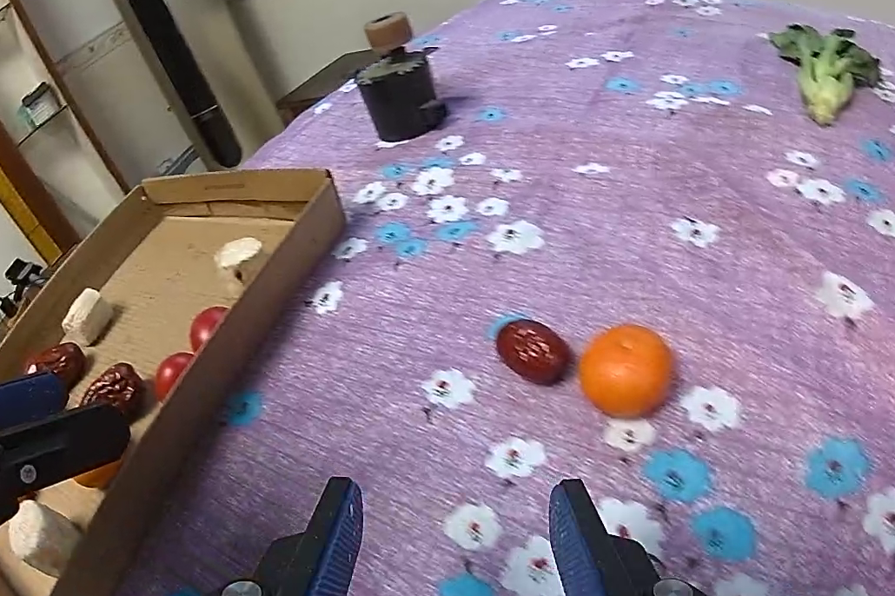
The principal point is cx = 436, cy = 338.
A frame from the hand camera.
Prompt: What would the coordinates of the round orange mandarin be in the camera's reference frame (x right, y down, z forward), in cm?
Response: (5.8, 0.5, 17.3)

Prompt: With the camera at the origin and axes x right, y down, z forward, what are the coordinates of the wrinkled red date in cm?
Response: (3.0, -0.1, 19.7)

